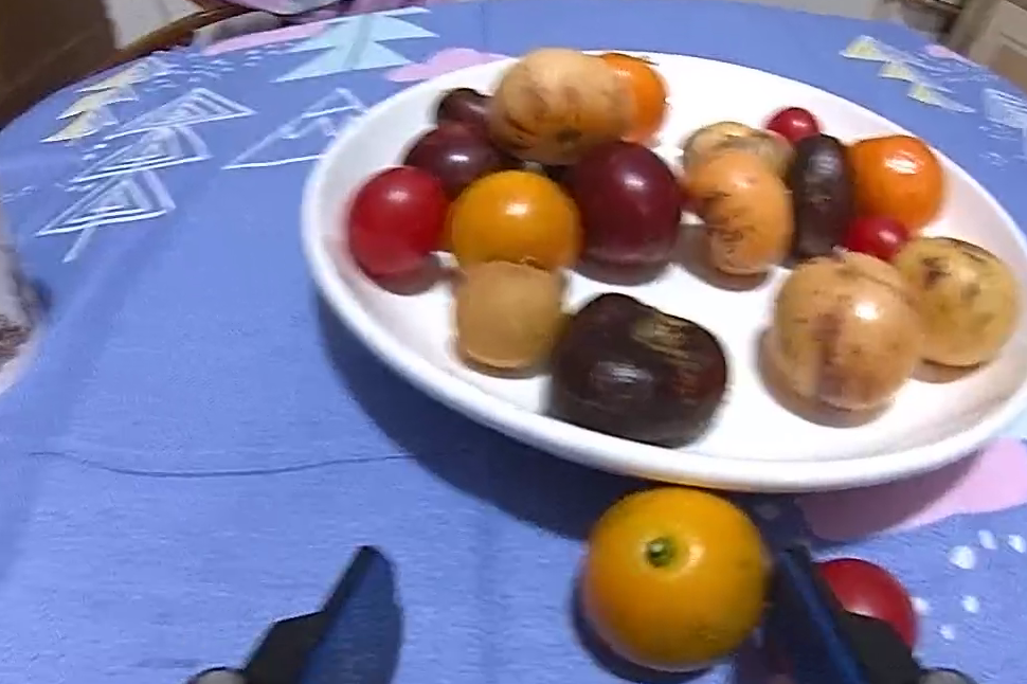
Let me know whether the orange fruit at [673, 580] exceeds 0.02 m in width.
yes

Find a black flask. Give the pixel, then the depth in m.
no black flask in this image

